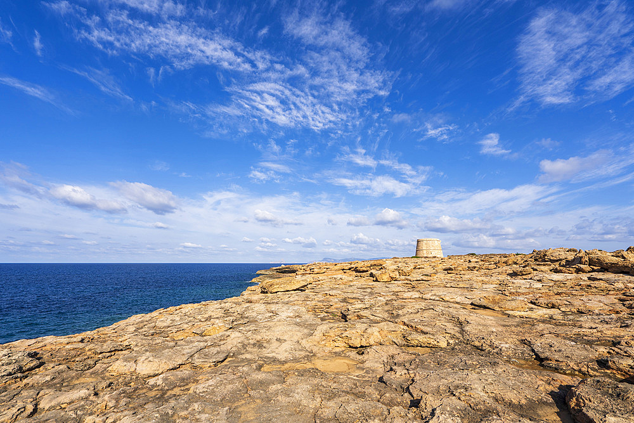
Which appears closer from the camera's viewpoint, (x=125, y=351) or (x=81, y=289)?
(x=125, y=351)

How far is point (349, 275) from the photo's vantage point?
29.0 meters

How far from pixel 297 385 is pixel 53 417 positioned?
6.19 metres

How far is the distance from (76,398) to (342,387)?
750 cm

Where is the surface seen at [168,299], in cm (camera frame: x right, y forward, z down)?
(-3153, 5891, 1863)

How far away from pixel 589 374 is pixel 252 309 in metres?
14.3

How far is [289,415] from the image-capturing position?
22.6ft

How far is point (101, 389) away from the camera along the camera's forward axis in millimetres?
8328

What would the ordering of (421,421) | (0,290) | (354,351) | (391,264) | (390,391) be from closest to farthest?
(421,421) → (390,391) → (354,351) → (391,264) → (0,290)

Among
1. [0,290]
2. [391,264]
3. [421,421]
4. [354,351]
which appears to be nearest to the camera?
[421,421]

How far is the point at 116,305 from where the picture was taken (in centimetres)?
5184

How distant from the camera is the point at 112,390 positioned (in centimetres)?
833

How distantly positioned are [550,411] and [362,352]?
5.75 metres

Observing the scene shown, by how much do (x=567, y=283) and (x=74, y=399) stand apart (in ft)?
85.4

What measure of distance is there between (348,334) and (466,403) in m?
5.58

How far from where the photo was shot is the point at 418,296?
58.2ft

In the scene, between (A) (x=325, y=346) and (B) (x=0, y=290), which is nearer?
(A) (x=325, y=346)

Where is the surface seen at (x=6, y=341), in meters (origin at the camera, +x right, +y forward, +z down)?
(-34.73, 30.89, 14.52)

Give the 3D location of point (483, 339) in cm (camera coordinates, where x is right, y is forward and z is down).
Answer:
(652, 1083, 501)

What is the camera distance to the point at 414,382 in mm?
8234

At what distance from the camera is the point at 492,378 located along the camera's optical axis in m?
7.84

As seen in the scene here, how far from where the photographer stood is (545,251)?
29.2 m
